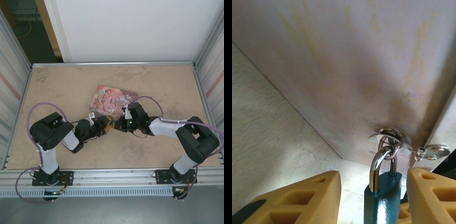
<question>Is the padlock seen at x=384, y=205 left or right of the gripper, and by how much? In metres, please.</question>
<answer>0.006 meters right.</answer>
<question>distance camera the padlock seen at x=384, y=205
(A) 0.084 meters (B) 0.184 meters</question>
<answer>A</answer>
